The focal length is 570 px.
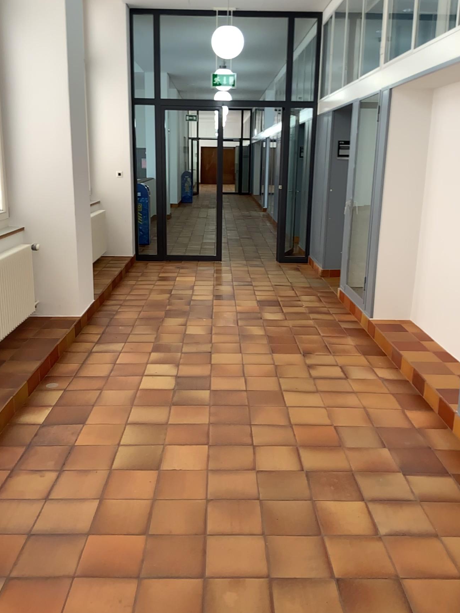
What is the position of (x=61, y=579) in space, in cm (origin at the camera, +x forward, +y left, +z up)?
(217, 64, -103)

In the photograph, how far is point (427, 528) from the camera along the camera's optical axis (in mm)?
2523

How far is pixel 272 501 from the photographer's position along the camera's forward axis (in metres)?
2.68

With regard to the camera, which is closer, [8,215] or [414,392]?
[414,392]

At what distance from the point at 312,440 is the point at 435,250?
2.29 meters

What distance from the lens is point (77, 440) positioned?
125 inches

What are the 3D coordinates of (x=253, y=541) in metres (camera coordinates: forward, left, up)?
(2.40, -0.10, -0.98)

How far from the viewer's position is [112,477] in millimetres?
2840

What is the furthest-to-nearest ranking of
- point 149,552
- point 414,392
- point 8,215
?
point 8,215 > point 414,392 > point 149,552

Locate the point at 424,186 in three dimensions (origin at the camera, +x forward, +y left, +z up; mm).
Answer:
(4830, -1670, 1028)

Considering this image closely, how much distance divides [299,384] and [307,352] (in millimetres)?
664

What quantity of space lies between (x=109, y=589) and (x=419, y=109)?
422cm

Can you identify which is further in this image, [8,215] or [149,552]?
[8,215]

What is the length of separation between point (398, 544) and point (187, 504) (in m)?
0.93

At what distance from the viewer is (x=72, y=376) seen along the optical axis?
160 inches

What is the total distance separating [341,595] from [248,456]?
3.36ft

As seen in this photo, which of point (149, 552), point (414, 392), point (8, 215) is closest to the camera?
point (149, 552)

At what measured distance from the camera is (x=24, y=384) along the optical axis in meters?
3.75

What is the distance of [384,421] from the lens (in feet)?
11.5

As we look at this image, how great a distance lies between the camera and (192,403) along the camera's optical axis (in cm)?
371

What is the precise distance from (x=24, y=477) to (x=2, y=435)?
48 cm

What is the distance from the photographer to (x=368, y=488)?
281 centimetres
